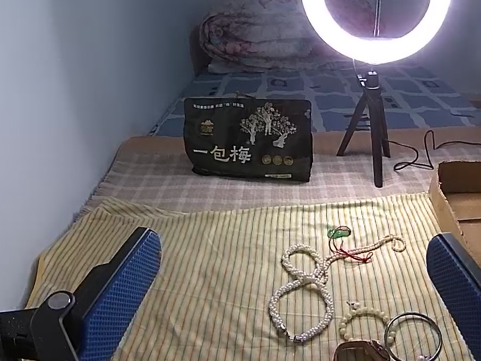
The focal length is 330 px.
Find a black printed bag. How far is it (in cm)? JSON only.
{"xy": [231, 137], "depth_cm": 57.5}
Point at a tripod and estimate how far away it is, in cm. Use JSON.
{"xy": [370, 101], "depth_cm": 56.3}
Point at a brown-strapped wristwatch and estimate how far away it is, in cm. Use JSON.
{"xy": [370, 347], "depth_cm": 28.0}
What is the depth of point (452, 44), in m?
1.76
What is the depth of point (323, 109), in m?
0.94
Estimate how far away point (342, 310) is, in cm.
34.2
